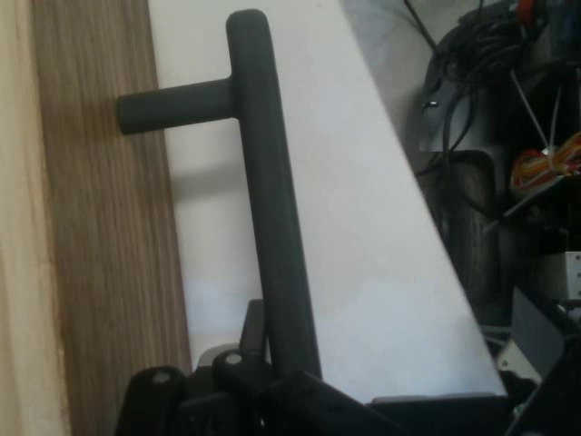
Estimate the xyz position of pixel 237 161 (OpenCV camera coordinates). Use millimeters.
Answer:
(-25, -26, 252)

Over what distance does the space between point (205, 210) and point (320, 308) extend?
6.8cm

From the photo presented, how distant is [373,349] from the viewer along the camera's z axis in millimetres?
234

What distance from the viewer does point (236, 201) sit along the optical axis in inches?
9.81

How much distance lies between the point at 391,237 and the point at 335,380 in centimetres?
6.6

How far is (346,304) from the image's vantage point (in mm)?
237

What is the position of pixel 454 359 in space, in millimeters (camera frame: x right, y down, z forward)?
(68, 59, 231)

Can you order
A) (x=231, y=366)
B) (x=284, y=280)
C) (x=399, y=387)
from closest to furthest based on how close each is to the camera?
1. (x=231, y=366)
2. (x=284, y=280)
3. (x=399, y=387)

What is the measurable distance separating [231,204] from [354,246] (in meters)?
0.058

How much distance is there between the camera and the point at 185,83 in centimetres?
26.0

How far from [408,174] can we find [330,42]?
0.236ft

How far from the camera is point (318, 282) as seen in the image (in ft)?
0.787

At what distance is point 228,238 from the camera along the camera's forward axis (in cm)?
24.7

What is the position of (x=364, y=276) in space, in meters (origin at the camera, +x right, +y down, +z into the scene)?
(0.032, 0.026, 0.238)

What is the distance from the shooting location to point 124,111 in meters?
0.180

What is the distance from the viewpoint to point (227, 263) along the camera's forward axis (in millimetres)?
245

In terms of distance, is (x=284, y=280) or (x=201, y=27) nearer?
(x=284, y=280)

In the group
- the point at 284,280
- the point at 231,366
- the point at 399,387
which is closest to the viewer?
the point at 231,366

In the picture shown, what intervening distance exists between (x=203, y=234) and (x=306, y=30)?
10.7 cm

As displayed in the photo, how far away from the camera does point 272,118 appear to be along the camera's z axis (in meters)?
0.170

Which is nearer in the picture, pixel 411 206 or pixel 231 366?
pixel 231 366

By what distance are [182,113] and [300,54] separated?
9.5cm

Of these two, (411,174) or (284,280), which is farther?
(411,174)
